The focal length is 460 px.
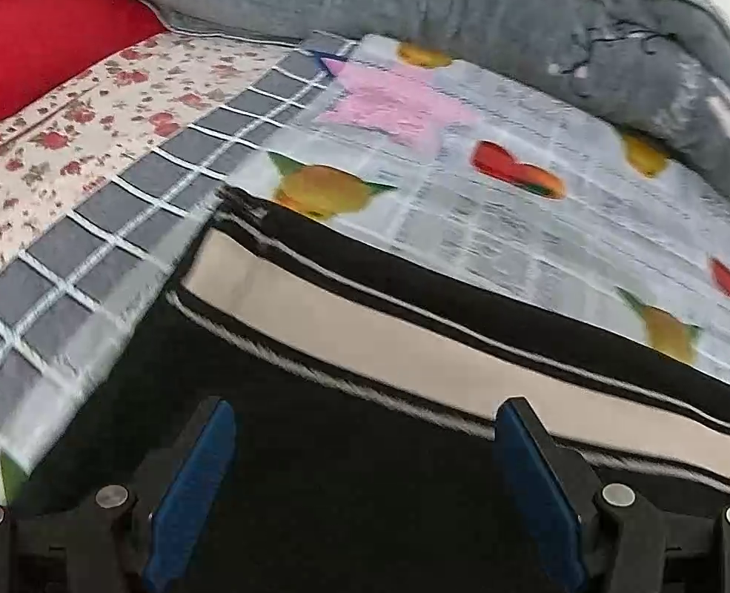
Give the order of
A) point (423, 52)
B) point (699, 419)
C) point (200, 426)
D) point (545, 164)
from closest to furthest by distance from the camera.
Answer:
1. point (200, 426)
2. point (699, 419)
3. point (545, 164)
4. point (423, 52)

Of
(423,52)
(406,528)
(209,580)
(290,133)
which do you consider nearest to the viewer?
(209,580)

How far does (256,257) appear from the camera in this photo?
0.187m

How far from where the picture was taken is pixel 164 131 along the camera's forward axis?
0.978 feet

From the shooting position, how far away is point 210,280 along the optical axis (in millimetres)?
178

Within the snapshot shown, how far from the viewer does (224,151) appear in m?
0.284

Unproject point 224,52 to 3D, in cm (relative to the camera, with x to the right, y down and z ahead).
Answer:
(-14.5, -25.0, 40.7)

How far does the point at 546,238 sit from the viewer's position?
28.5 centimetres

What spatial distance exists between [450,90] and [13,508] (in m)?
0.433

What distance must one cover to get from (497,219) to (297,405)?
0.607 feet

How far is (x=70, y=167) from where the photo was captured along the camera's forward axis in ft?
0.824

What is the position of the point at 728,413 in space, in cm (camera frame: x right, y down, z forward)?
(21.2, 7.0, 19.8)

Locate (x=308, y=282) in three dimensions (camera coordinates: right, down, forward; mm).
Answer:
(-23, -6, 190)

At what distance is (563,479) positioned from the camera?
81 millimetres

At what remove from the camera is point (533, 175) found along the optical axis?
1.154ft

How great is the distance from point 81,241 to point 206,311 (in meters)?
0.103

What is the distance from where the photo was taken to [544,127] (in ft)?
1.260

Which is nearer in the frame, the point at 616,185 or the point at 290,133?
the point at 290,133

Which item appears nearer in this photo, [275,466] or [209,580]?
[209,580]

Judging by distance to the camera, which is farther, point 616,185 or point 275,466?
point 616,185

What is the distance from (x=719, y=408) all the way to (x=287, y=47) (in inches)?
19.39

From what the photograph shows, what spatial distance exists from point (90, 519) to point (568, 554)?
0.086 metres

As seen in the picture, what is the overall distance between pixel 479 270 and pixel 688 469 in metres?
0.160
